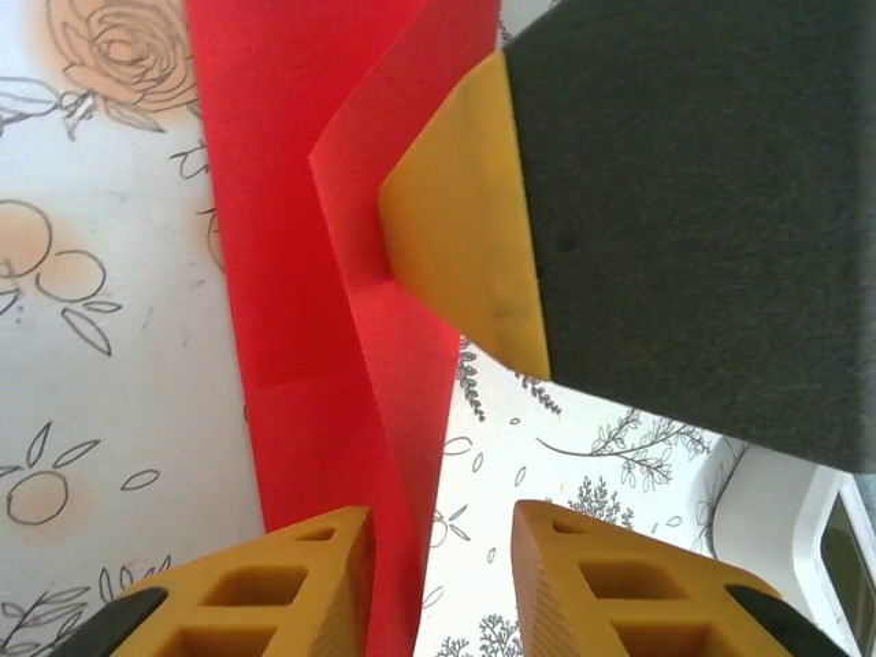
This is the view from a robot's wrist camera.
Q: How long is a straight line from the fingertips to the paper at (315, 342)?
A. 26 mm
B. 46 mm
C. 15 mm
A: B. 46 mm
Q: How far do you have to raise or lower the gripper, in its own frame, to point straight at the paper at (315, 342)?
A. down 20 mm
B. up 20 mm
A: B. up 20 mm
